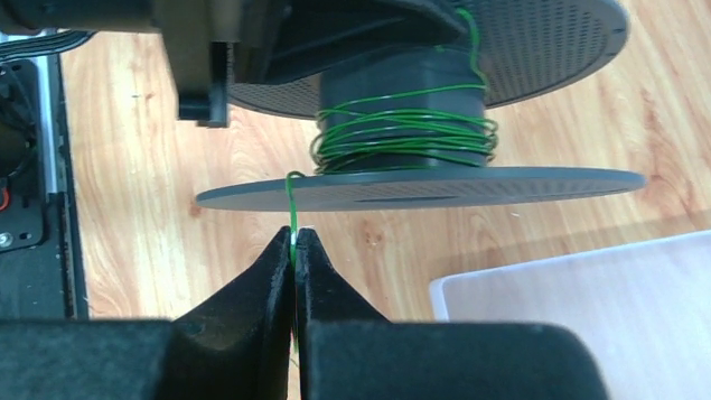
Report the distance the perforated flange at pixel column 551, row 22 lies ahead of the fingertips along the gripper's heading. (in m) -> 0.079
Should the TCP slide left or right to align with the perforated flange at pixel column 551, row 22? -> right
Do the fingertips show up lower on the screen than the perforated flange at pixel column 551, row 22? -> yes
